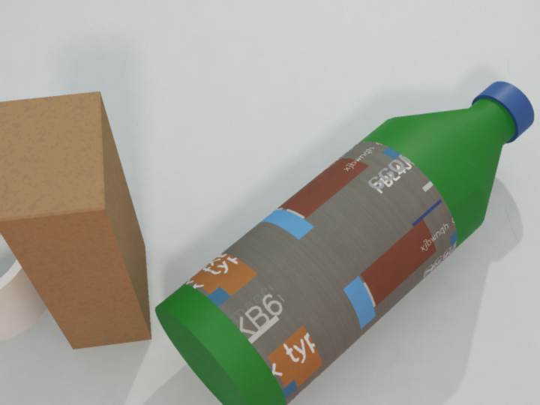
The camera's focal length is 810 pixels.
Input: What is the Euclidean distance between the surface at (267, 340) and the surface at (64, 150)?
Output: Roughly 4.4 inches
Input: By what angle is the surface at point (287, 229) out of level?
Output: Roughly 24 deg
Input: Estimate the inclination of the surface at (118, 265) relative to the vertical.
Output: Roughly 0 deg
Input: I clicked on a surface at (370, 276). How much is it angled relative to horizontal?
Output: Roughly 42 deg
